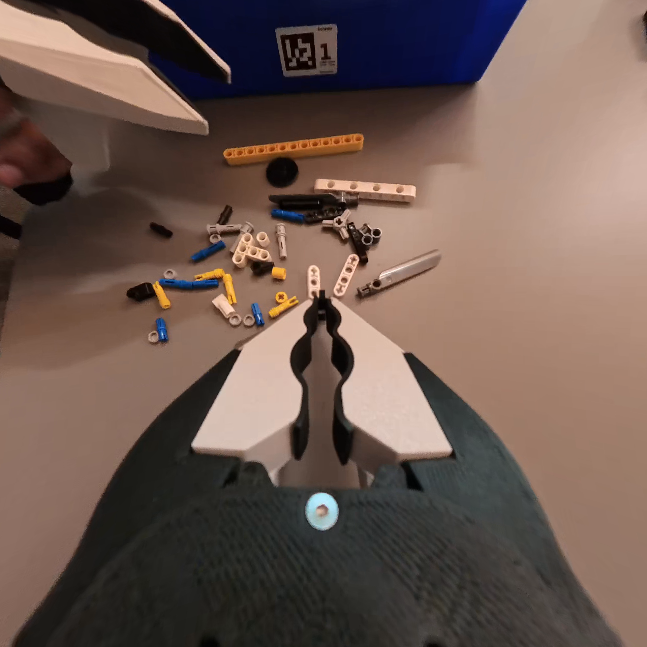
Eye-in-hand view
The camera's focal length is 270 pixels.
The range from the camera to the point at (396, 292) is 0.182 meters.
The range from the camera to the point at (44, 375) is 0.181 meters.
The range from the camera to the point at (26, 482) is 0.167 meters.
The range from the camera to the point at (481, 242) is 0.186 meters.
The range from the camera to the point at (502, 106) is 0.208 meters.
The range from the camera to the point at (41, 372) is 0.181 meters.
